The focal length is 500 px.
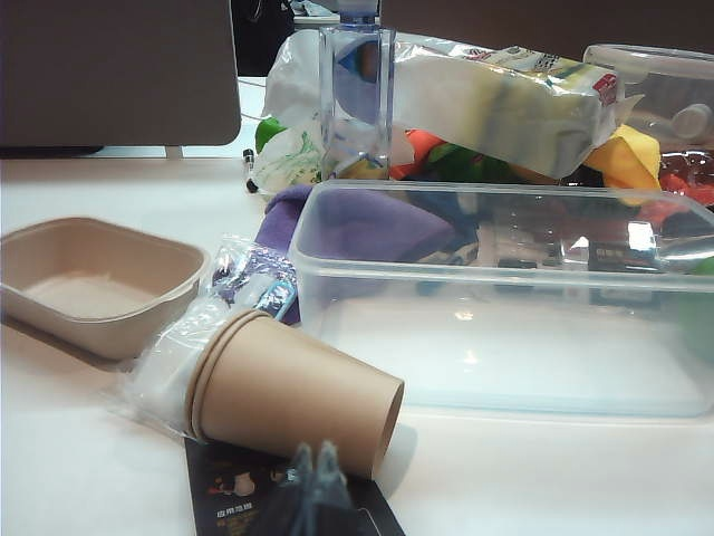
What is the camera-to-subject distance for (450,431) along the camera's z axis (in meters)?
0.305

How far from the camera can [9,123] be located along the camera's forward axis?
655 millimetres

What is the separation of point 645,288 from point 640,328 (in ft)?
0.110

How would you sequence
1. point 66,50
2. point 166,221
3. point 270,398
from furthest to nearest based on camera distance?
point 66,50 > point 166,221 > point 270,398

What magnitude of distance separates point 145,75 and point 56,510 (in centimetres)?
53.4

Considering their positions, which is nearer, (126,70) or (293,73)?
(293,73)

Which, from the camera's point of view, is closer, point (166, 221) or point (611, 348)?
point (611, 348)

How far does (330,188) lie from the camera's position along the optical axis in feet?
1.312

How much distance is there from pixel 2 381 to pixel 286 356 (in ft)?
0.695

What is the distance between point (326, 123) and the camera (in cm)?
43.8

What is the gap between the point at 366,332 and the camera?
297 millimetres

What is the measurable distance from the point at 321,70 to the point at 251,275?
0.179 metres

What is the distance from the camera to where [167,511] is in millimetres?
253

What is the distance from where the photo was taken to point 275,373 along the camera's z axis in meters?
0.252

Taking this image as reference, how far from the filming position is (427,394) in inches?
12.64

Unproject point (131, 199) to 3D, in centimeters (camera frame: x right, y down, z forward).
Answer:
(-28.1, -8.4, 60.8)

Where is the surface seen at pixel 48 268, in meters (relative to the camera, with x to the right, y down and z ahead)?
(-0.272, -0.001, 0.436)

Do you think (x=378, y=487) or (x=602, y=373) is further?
(x=602, y=373)

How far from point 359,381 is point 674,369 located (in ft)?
0.641

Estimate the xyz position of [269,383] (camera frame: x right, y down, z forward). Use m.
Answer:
(-0.048, 0.056, 0.250)

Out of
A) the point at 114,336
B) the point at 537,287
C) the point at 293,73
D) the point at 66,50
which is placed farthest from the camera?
the point at 66,50

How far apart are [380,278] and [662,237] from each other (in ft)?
0.790

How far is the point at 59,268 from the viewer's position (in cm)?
44.3
